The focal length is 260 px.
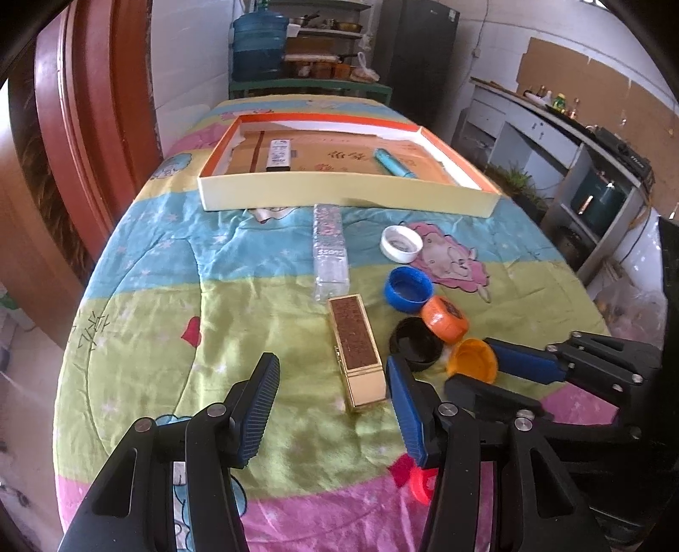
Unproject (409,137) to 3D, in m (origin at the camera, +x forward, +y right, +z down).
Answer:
(0.375, 0.127, -0.259)

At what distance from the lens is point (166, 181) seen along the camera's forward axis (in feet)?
0.766

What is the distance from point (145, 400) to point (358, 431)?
0.362ft

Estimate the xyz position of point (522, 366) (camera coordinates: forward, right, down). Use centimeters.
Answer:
(11.7, 10.7, 4.3)

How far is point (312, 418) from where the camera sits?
0.113 metres

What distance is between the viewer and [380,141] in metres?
0.355

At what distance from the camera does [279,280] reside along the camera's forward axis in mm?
163

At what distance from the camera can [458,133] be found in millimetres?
1441

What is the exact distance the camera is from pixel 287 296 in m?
0.156

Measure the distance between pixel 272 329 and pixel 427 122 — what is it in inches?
105.57

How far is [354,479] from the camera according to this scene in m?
0.096

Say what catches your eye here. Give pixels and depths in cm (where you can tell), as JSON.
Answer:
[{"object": "bright cartoon-print quilt", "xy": [178, 272], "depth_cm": 15.7}, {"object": "pale counter", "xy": [548, 123]}]

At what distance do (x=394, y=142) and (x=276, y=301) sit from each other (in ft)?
1.140

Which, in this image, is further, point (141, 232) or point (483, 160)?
point (483, 160)

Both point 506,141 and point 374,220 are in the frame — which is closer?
point 374,220

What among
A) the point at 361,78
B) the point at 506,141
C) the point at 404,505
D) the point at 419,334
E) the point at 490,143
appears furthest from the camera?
the point at 490,143

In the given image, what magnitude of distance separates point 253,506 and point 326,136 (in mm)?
412

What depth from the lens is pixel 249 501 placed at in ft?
0.272
